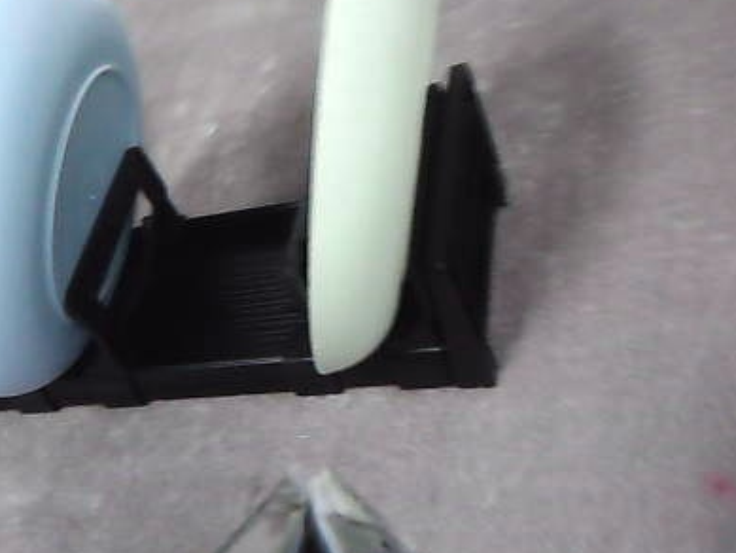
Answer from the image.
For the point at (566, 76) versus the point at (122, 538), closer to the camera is the point at (122, 538).
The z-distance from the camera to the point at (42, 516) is 39.6 cm.
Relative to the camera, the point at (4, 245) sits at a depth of 31.2 cm.
